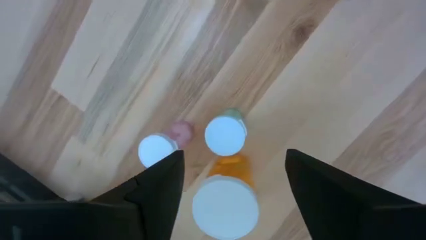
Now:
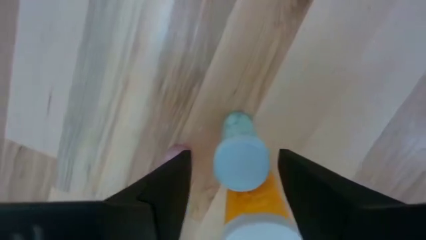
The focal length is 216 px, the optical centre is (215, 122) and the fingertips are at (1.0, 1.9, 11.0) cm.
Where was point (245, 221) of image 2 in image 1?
[219, 178]
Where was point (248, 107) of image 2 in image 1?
[243, 107]
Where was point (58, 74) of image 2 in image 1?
[108, 47]
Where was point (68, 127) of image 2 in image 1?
[101, 91]
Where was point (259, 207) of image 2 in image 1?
[231, 172]
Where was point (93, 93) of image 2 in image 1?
[128, 69]
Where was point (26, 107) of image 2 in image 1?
[75, 67]
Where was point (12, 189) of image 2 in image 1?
[41, 129]
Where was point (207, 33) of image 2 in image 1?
[224, 46]
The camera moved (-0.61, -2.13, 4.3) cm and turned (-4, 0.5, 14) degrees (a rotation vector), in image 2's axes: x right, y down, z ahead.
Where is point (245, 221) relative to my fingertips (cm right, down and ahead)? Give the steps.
Same point in image 1: (219, 178)
Lens distortion: small
With the camera's turn undone = (219, 178) rotated by (4, -0.5, -14) degrees = (228, 160)
Parallax in y = 160 - 221 = -61 px
Pixels from centre = 160 - 122 = 38 px
Depth = (focal length × move down - pixels from centre × move ahead) / parallax = (216 × (-2.13) - 38 × 4.3) / (-61) = (-460.08 - 163.4) / (-61) = -623.48 / (-61) = 10.2 cm
Right of the camera = (x - centre x) × depth / focal length = (245 - 215) × 10.2 / 216 = 1.4 cm
Down from the camera = (y - centre y) × depth / focal length = (221 - 122) × 10.2 / 216 = 4.7 cm
From the fingertips = (right, down, depth) - fingertips = (1.4, 4.7, 10.2) - (1.0, 1.9, 11.0) = (0.4, 2.8, -0.8) cm
Is that point where the fingertips would close? no
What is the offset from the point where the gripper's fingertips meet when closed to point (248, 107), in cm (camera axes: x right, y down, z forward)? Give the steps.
Same point in image 1: (243, 107)
Lens distortion: small
With the camera's turn undone = (243, 107) rotated by (4, -0.5, -14) degrees = (235, 86)
Parallax in y = 86 - 107 = -21 px
Pixels from centre = 86 - 122 = -36 px
Depth = (focal length × move down - pixels from centre × move ahead) / parallax = (216 × (-2.13) - (-36) × 4.3) / (-21) = (-460.08 - (-154.8)) / (-21) = -305.28 / (-21) = 14.5 cm
Right of the camera = (x - centre x) × depth / focal length = (248 - 215) × 14.5 / 216 = 2.2 cm
Down from the camera = (y - centre y) × depth / focal length = (107 - 122) × 14.5 / 216 = -1.0 cm
From the fingertips = (right, down, depth) - fingertips = (2.2, -1.0, 14.5) - (1.0, 1.9, 11.0) = (1.2, -2.9, 3.5) cm
Is that point where the fingertips would close? no
